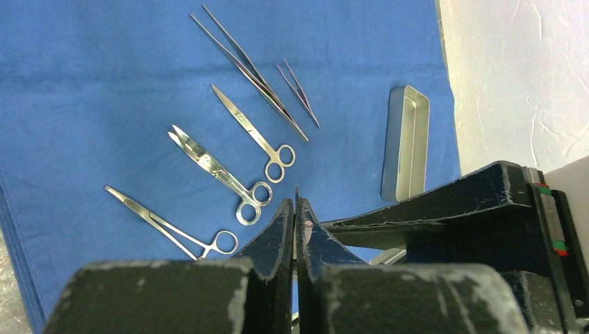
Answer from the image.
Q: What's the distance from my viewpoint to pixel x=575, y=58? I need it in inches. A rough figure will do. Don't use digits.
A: twenty-one inches
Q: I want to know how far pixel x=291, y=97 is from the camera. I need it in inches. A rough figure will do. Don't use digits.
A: fifteen inches
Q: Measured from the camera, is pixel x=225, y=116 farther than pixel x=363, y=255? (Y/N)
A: N
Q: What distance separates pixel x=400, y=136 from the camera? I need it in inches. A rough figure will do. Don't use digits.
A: nineteen inches
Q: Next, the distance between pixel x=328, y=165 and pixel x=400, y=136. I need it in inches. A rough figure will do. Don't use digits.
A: six inches
